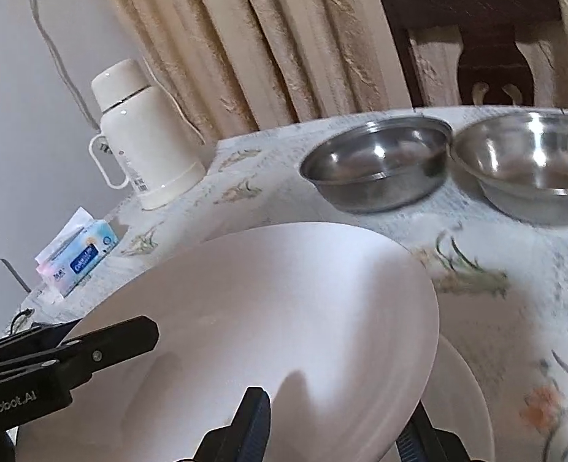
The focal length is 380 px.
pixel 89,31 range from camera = 1.005 metres
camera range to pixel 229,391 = 0.165 metres
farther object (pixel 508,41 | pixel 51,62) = pixel 51,62
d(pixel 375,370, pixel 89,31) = 1.330 metres
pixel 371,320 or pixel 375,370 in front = pixel 375,370
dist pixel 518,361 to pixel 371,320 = 0.098 metres
